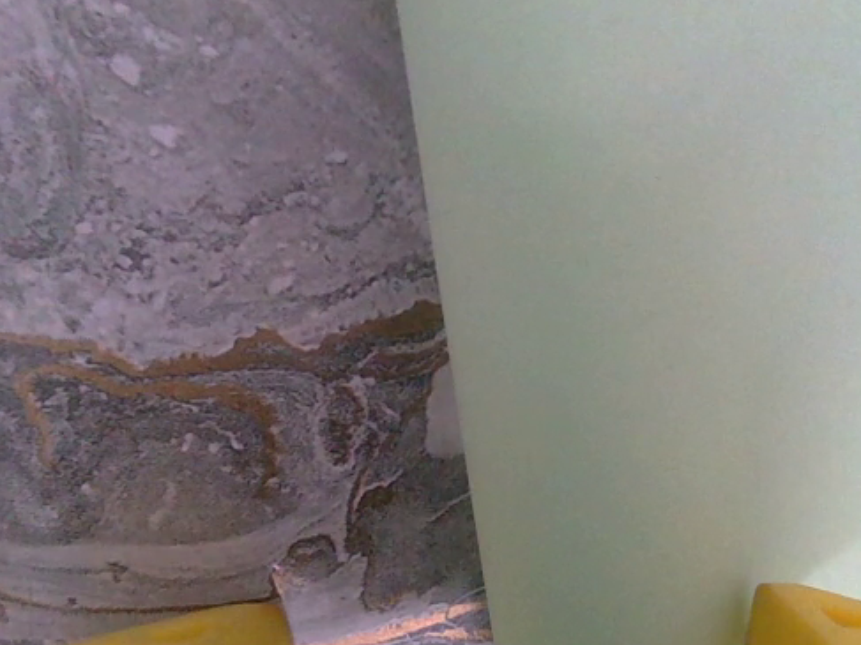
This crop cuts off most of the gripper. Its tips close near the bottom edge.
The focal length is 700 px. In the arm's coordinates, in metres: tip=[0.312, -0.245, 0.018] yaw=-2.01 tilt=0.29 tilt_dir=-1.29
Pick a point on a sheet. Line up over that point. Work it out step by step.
Sheet: pixel (718, 294)
Going straight down, the gripper lands at: (504, 621)
Error right in the image ≈ 0.025 m
Error up in the image ≈ 0.045 m
Image right, in the arm's axes = (cos(yaw), sin(yaw)) = (cos(-2.01), sin(-2.01)) = (-0.425, -0.905)
Image up, in the arm's axes = (-sin(yaw), cos(yaw)) = (0.905, -0.425)
Move = error right · image right + error up · image up = 0.025 · (-0.425, -0.905) + 0.045 · (0.905, -0.425) = (0.030, -0.042) m
New position = tip + move = (0.312, -0.245) + (0.030, -0.042) = (0.342, -0.287) m
Length of the move = √(0.030² + (-0.042)²) = 0.052 m
Lined up before the move (within 0.02 m)? 0.052 ≥ 0.02, so no
